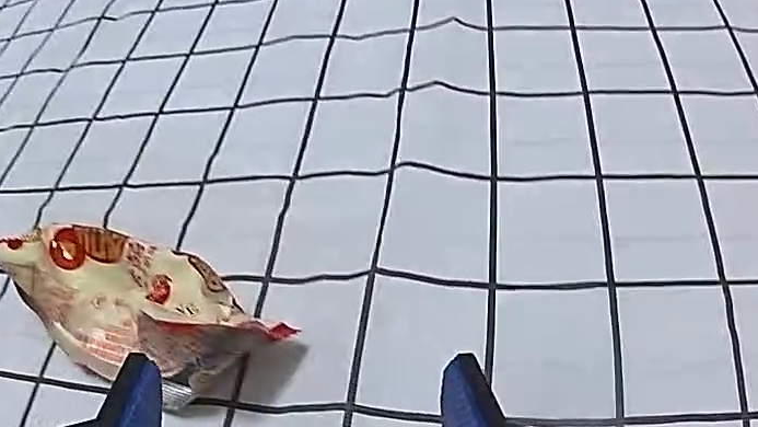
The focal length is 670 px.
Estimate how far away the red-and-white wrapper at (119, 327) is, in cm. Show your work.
Actual size ~ 4.5 cm
Endpoints: (100, 373), (156, 245)
Size in the image = sqrt((156 - 100)**2 + (373 - 245)**2) = 140 px
Distance = focal length * actual size / size in the image = 670 * 4.5 / 140 = 21.5 cm
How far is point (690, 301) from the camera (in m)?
0.183
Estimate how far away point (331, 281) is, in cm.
22.1
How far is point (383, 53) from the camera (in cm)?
29.7
